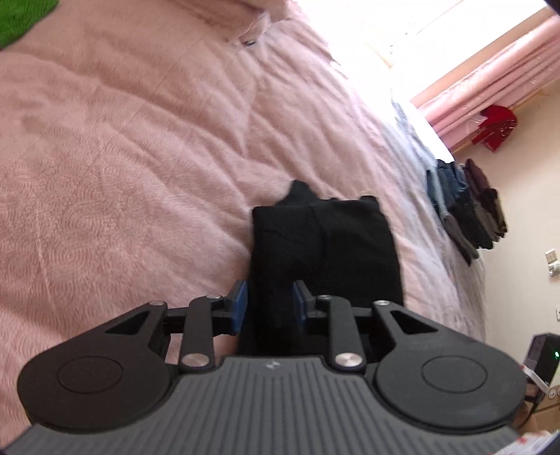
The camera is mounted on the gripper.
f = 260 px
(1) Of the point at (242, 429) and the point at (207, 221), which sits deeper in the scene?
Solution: point at (207, 221)
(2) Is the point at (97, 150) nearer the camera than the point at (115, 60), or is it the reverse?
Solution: point at (97, 150)
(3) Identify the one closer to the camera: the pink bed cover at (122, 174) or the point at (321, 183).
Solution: pink bed cover at (122, 174)
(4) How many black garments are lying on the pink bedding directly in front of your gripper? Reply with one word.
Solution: One
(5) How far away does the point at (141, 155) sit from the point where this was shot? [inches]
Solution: 9.0
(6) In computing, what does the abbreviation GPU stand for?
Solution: Graphics processing unit
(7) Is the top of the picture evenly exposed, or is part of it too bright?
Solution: Part of the top, right of the middle, is so bright that it looks washed out.
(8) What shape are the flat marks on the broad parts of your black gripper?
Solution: They are oval.
